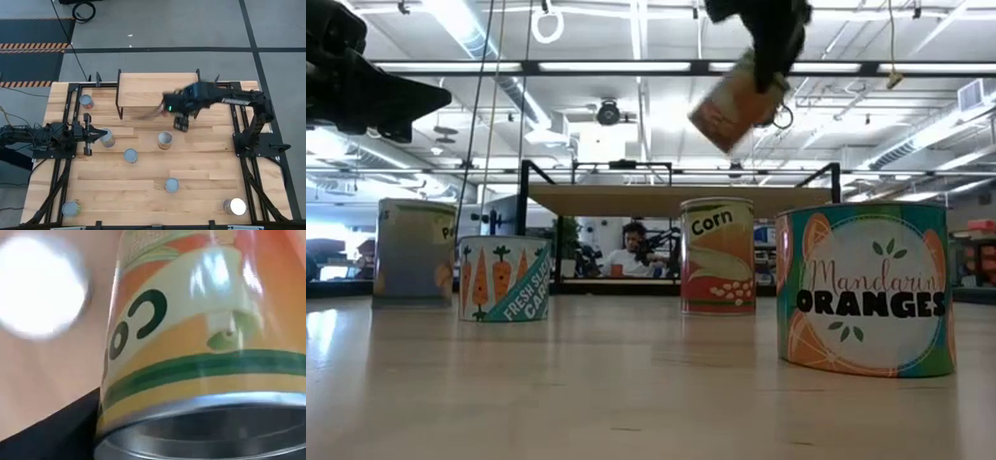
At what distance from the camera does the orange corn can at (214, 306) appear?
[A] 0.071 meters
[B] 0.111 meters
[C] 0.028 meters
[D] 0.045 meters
A
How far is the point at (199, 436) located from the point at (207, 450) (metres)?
0.006 meters.
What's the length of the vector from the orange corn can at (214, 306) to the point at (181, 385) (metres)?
0.019 meters.
